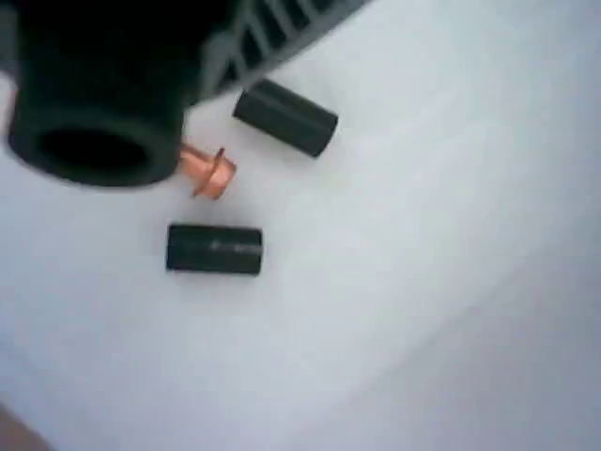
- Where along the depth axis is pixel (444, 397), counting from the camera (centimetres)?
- 30.4 cm.
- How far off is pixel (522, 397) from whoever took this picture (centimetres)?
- 30.4 cm.
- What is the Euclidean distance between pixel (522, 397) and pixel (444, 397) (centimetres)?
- 5.6 cm.
